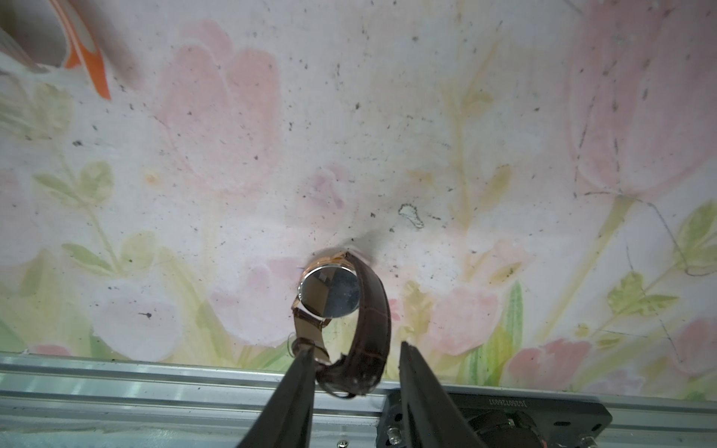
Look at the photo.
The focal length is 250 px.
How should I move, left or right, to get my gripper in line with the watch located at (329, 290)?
left
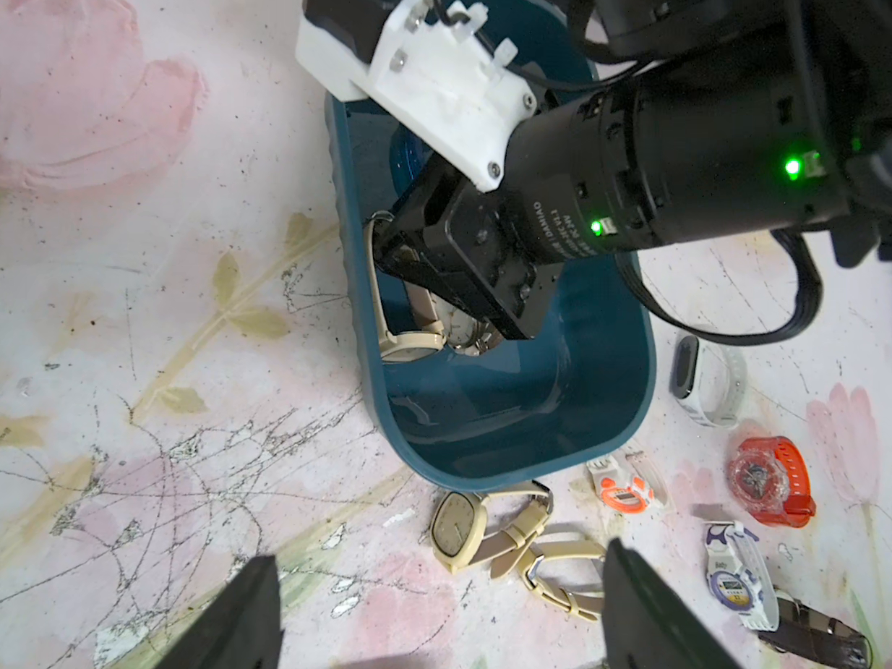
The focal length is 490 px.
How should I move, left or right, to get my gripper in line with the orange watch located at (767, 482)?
right
